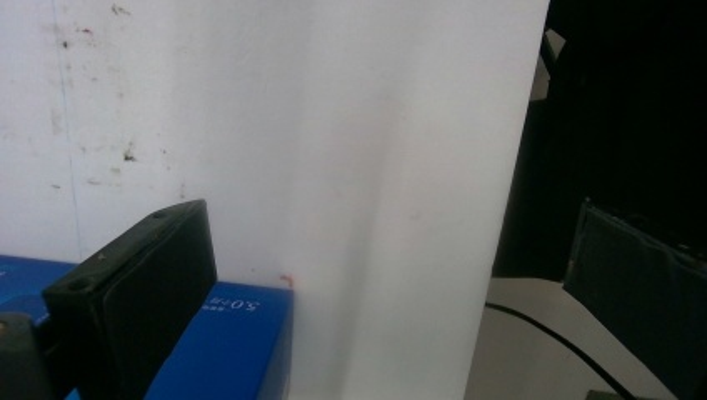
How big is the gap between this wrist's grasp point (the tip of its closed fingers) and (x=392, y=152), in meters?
0.131

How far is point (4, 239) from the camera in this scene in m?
0.257

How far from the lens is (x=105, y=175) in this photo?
0.244 m

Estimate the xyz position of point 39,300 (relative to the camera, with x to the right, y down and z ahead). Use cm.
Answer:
(-18.6, 5.9, 21.2)

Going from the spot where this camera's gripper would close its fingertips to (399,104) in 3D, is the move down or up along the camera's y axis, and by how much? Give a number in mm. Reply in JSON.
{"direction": "up", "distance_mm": 69}

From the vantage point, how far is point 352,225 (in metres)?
0.251

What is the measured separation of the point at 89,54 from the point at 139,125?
51mm

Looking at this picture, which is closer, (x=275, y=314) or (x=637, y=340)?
(x=637, y=340)

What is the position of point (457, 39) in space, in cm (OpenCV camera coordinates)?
(6.3, -9.9, 22.1)

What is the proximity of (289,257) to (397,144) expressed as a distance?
4.30 inches

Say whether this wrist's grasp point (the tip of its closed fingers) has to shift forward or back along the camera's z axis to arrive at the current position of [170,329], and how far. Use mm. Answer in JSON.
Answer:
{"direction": "back", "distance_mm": 42}

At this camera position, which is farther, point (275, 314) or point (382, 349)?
point (382, 349)

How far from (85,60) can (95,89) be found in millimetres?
17

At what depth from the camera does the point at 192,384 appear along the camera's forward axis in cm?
16.9

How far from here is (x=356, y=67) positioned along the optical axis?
0.738ft

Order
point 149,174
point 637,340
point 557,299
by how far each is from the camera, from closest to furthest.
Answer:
point 637,340, point 149,174, point 557,299

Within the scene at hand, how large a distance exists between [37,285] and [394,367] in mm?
249

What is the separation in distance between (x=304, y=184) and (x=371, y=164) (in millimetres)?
47

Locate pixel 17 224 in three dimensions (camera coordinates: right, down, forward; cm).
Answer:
(-23.7, 1.7, 25.4)

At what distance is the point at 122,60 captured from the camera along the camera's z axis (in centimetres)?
22.6

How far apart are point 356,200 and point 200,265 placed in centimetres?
16.9

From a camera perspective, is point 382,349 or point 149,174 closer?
point 149,174

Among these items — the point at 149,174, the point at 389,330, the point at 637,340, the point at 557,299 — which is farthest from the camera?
the point at 557,299

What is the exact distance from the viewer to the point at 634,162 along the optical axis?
1.082 feet

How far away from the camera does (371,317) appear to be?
10.57 inches

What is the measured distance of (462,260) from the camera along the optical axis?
0.842ft

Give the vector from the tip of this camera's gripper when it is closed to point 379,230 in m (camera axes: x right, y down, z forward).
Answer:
(0.008, 0.014, 0.138)
